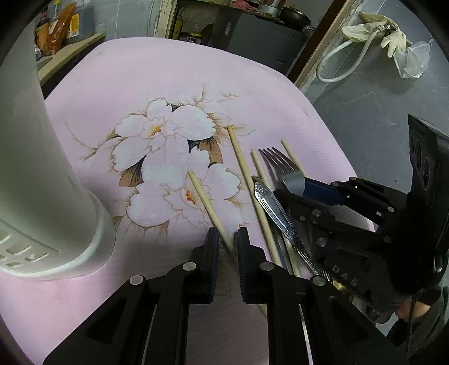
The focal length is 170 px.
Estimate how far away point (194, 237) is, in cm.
11.3
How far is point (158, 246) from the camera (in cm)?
10.3
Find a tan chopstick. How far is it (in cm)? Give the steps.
Pixel: (198, 188)
Edges: (188, 171), (233, 252)
Size in pixels = √((233 − 188)² + (252 − 171)²) = 93 px
Physical size ≈ 7.1 cm
Distance = focal length × physical size ÷ size in pixels = 170 × 7.1 ÷ 93 = 13.0 cm
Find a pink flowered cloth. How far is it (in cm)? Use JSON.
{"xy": [142, 113], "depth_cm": 15.1}
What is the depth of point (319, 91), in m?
0.72
